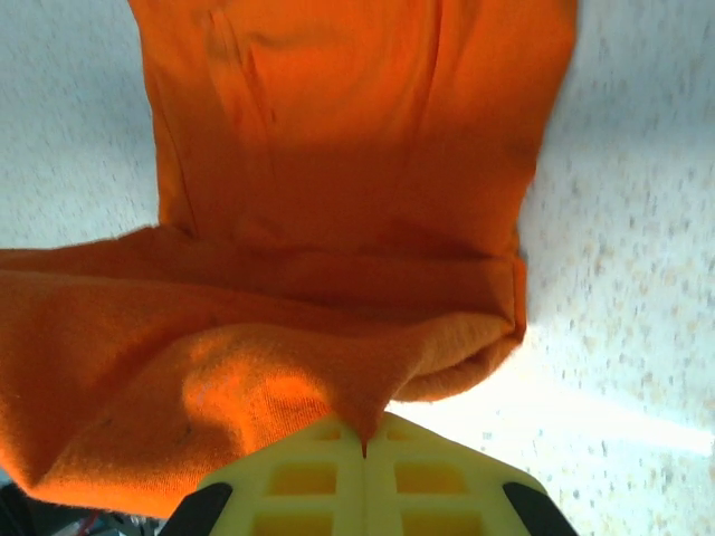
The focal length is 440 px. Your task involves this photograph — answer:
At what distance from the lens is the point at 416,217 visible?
0.730 ft

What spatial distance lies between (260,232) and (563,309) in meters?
0.175

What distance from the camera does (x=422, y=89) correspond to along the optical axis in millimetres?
213

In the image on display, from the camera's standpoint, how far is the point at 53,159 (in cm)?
39.2

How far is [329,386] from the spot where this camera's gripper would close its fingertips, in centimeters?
1.4

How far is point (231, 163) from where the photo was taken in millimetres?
278

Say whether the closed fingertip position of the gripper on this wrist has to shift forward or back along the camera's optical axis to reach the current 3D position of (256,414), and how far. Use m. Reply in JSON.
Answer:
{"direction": "forward", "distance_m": 0.022}

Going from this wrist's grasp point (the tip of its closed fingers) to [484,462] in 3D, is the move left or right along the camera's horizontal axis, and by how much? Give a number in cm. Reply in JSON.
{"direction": "right", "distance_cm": 1.8}

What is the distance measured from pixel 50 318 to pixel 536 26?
0.739ft

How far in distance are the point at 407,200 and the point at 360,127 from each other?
4.8 centimetres

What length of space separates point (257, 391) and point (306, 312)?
0.105 m

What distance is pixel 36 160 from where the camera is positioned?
16.00 inches

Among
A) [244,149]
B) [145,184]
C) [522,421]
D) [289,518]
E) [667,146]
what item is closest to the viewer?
[289,518]

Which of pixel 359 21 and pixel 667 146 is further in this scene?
pixel 359 21

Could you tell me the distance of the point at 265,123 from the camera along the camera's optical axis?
0.857 ft

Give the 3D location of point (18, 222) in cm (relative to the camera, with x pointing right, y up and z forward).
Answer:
(-34.6, 5.1, 43.9)

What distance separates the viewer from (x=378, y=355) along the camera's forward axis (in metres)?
0.114

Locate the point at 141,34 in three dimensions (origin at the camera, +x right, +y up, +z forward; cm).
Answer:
(-15.1, 16.6, 30.1)

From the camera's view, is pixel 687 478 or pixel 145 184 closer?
pixel 687 478

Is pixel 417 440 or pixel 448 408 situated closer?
pixel 417 440

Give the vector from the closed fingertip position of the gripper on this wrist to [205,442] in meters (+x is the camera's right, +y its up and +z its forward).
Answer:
(-0.045, -0.013, 0.029)

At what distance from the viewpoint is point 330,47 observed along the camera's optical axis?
0.232 m

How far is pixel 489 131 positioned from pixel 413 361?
12.9 cm

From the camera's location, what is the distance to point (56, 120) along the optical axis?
0.381m

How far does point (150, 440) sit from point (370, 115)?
0.180 m

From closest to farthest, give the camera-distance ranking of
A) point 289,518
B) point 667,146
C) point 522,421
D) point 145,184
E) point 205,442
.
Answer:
point 289,518 → point 205,442 → point 667,146 → point 522,421 → point 145,184

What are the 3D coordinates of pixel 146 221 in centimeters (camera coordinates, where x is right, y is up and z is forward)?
(-16.6, 4.0, 34.0)
